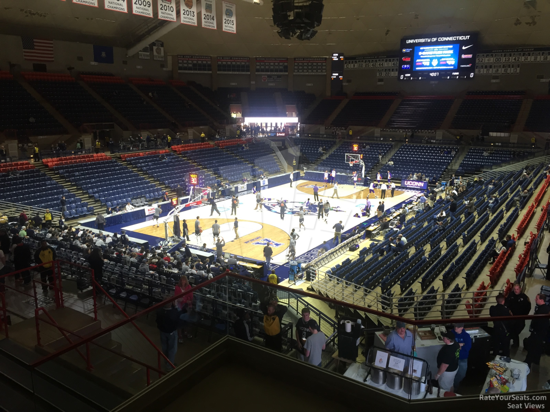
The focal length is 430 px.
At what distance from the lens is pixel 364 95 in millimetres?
46031

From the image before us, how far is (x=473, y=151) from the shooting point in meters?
35.4

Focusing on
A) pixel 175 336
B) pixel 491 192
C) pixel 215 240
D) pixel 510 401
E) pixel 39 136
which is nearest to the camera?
pixel 510 401

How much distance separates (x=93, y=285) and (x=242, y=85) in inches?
1651

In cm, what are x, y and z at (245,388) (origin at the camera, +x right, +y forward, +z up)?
(-31, 442, -190)

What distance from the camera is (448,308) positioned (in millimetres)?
10602

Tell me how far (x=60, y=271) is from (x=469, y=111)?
3933cm

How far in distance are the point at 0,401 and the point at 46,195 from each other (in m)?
20.7

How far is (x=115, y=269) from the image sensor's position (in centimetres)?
1114

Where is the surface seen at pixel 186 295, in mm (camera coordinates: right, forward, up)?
(-1056, 5055, -1060)

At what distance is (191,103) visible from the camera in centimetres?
4191

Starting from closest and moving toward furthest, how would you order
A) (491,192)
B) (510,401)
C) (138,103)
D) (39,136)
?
(510,401) < (491,192) < (39,136) < (138,103)

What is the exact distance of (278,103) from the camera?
153ft

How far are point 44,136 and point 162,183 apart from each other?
8622 mm

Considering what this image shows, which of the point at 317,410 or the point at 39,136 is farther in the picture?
the point at 39,136

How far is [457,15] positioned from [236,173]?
67.3 feet

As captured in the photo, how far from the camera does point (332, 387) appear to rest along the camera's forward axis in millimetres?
4188

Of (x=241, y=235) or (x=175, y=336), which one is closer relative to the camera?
(x=175, y=336)

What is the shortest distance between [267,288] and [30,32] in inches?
1383

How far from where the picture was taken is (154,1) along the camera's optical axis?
3152 cm

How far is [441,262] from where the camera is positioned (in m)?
13.7

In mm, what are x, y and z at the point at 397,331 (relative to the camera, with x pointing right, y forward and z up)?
(1248, 4332, -1283)

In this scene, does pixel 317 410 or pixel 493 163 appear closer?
pixel 317 410
